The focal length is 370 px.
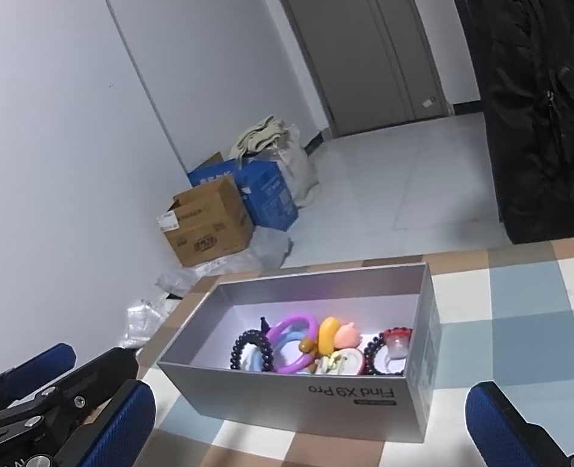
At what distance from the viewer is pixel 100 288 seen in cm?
108.5

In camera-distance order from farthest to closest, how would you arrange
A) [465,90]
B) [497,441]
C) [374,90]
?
[374,90]
[465,90]
[497,441]

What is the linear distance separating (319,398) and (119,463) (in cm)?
14.3

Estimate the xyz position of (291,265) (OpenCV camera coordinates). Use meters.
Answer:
(0.015, 0.112, 1.316)

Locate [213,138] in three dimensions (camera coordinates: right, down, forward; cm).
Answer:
(-34.1, -44.0, 166.4)

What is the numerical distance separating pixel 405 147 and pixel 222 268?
1.31 metres

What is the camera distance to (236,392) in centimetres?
22.3

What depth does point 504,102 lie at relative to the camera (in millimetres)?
373

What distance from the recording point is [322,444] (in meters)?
0.21

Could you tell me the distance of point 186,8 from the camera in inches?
61.14

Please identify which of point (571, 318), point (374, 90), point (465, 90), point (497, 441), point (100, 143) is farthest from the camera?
point (374, 90)

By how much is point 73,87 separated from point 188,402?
1182 millimetres

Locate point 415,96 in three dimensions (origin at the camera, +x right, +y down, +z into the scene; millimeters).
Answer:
(839, -936, 2289)

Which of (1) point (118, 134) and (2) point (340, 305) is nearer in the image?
(2) point (340, 305)

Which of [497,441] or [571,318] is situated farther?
[571,318]

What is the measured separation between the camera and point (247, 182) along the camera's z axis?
1.41 meters

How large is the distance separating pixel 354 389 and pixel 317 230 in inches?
51.55

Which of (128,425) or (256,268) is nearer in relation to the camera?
(128,425)

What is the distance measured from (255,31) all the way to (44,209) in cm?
170.6

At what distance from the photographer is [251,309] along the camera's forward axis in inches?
12.63

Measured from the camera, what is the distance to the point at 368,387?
0.17m

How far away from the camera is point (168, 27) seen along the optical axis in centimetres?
145.0

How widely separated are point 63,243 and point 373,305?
1.04 metres
